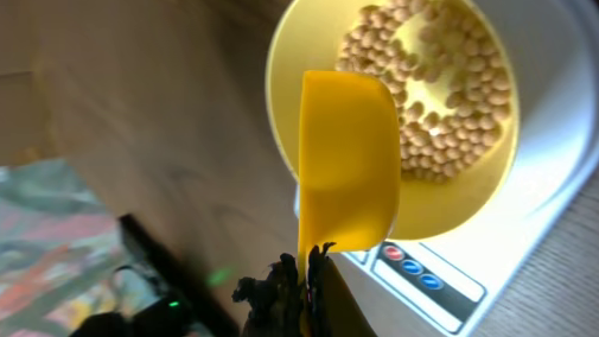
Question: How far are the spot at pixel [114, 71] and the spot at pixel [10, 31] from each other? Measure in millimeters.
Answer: 358 millimeters

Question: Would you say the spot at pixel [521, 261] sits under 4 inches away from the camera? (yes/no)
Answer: No

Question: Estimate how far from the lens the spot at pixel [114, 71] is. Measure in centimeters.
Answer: 51.5 centimeters

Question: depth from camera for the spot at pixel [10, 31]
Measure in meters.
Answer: 0.690 meters

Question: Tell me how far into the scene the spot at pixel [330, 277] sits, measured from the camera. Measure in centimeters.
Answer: 7.9 centimeters

